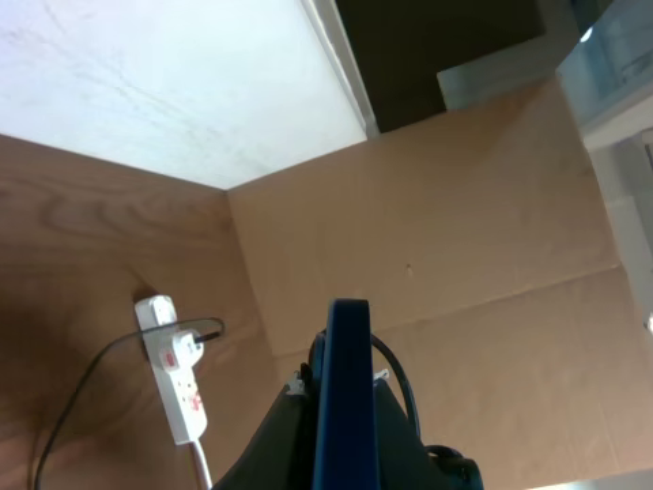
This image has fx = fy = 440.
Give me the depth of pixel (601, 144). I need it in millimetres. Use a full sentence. Pixel (601, 144) sits 2981 millimetres from the camera.
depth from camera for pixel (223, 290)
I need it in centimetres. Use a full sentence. The estimated depth of pixel (223, 290) from the camera is 89.9 centimetres.
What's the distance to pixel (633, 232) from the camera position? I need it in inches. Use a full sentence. From where the picture was taken, pixel (633, 232) is about 122.4 inches away.
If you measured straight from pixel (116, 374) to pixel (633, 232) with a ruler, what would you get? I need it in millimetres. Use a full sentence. Measured in 3D, the distance from pixel (116, 374) to pixel (633, 232) is 3578 millimetres.
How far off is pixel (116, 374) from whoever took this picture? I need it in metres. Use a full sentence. Relative to the camera, pixel (116, 374) sits at a depth of 0.546 metres.
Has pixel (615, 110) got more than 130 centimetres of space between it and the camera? yes
